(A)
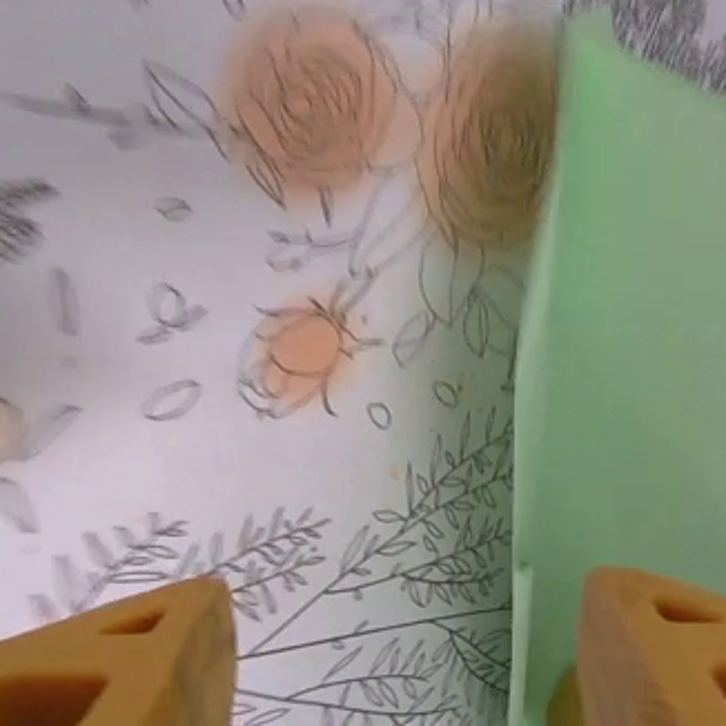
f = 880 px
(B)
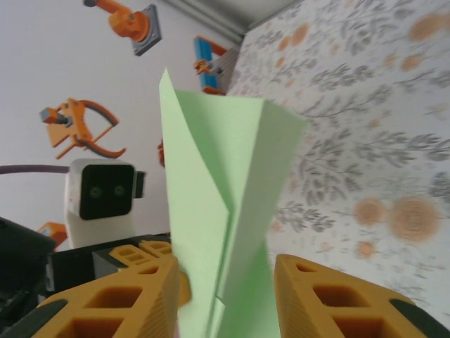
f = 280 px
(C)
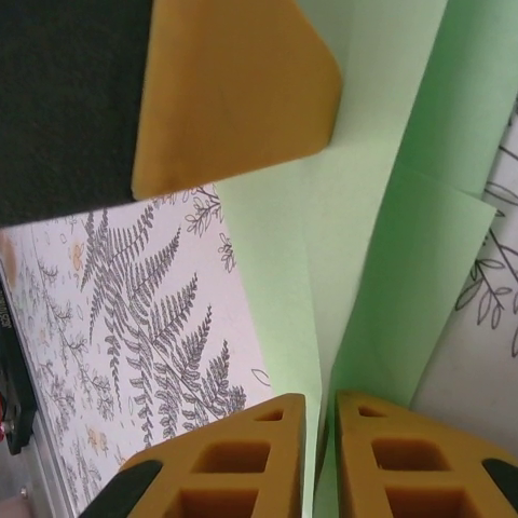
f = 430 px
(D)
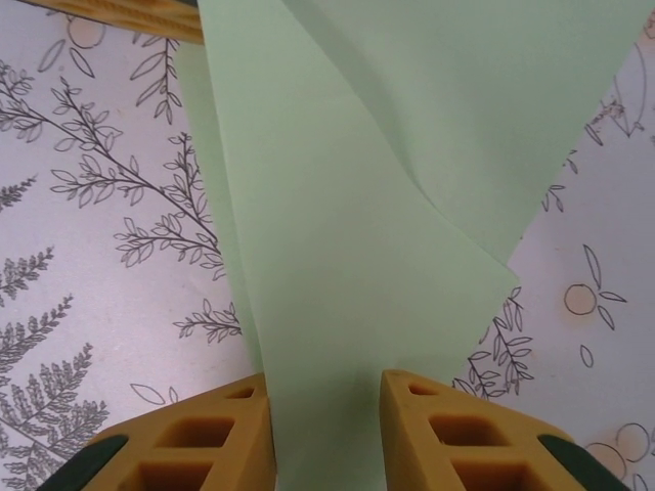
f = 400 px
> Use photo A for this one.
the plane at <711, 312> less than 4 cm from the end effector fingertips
Nope.
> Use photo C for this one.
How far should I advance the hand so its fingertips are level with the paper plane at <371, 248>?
About 1.1 cm.
